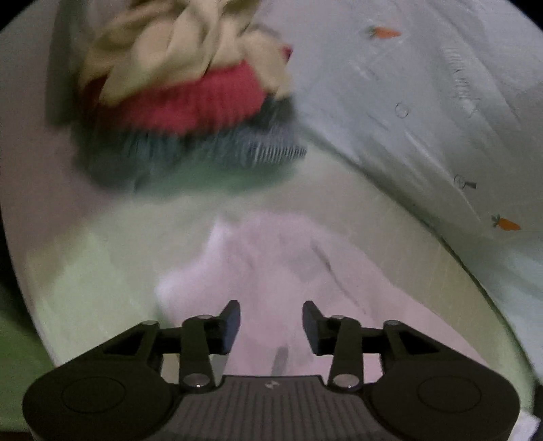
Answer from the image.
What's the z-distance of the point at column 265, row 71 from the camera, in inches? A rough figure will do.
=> 12in
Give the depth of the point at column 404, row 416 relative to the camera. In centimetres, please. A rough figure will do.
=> 4cm
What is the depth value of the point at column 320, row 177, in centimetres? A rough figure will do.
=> 48cm
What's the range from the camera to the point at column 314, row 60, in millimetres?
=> 438mm
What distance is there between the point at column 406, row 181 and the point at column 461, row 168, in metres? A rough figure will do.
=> 0.13m
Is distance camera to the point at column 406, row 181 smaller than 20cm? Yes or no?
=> No
